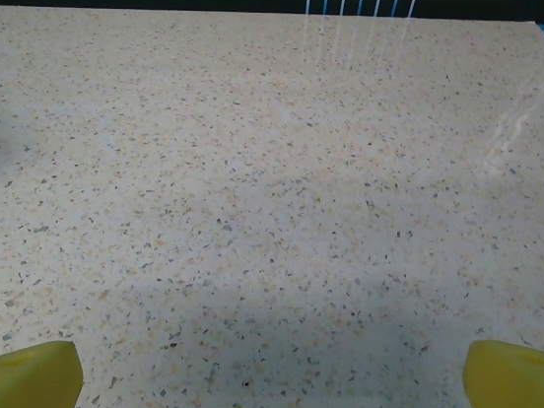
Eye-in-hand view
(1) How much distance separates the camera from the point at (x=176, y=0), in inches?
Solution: 16.4 in.
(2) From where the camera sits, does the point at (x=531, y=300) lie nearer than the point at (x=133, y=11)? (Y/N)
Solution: Y.
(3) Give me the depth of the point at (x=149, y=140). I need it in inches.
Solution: 10.2 in.
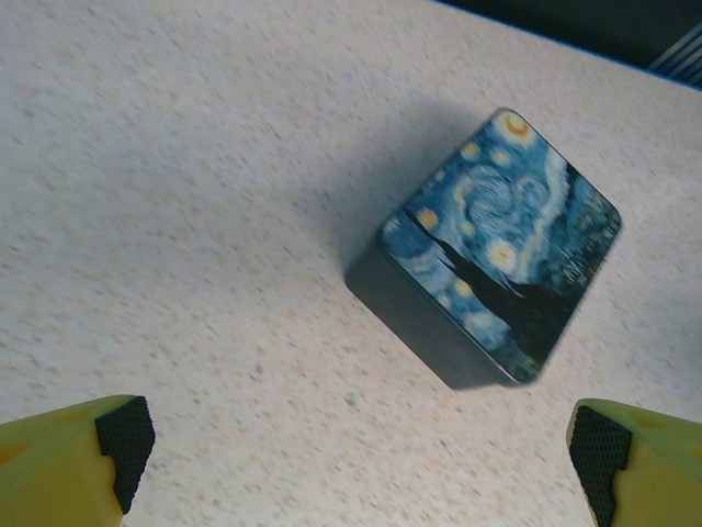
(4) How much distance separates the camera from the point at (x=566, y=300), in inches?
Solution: 10.8 in.
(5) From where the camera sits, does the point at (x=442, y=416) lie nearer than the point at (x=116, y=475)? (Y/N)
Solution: N.
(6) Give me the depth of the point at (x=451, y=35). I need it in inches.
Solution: 17.8 in.
